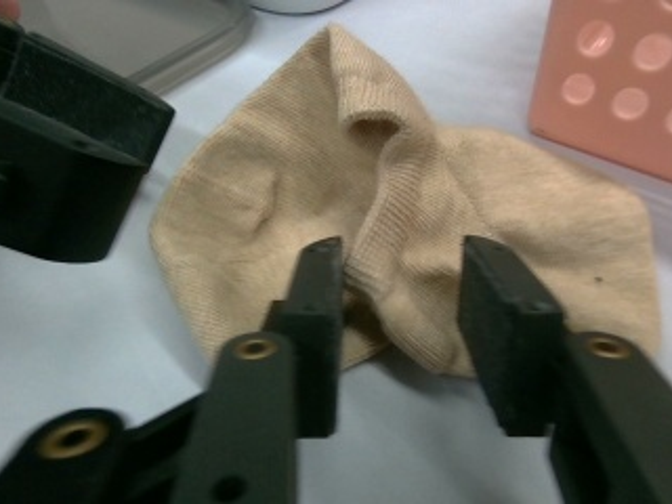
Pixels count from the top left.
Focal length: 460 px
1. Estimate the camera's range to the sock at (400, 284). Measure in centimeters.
9.4 cm.
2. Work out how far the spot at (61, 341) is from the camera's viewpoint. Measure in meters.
0.118 m.
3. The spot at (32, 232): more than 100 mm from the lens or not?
No.
